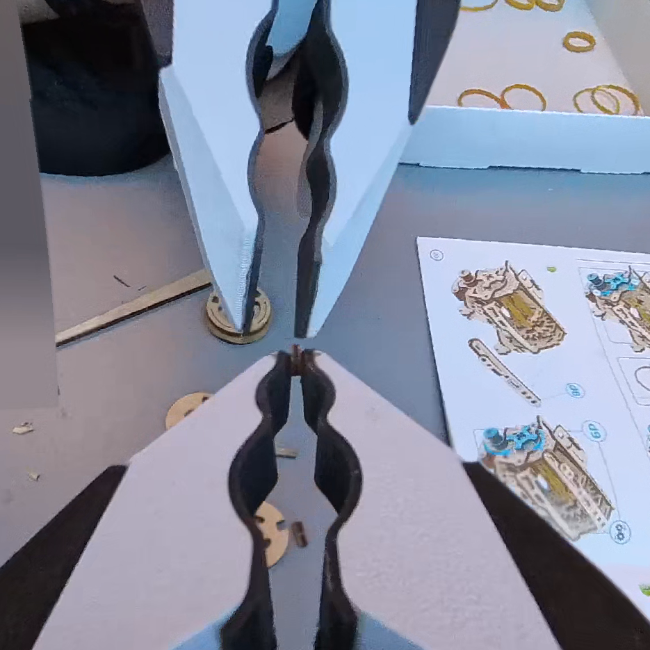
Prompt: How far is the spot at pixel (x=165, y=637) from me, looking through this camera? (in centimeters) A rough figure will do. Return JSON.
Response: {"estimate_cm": 6}

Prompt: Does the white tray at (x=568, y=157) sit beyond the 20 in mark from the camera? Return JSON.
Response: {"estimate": false}

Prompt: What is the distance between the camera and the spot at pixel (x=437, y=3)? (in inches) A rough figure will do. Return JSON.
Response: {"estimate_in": 7}

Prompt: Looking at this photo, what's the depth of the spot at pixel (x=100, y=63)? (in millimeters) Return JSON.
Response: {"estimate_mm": 287}

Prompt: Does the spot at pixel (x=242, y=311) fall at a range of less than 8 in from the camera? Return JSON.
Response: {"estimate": true}

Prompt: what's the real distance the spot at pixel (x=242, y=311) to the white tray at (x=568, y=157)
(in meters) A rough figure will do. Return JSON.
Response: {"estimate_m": 0.24}

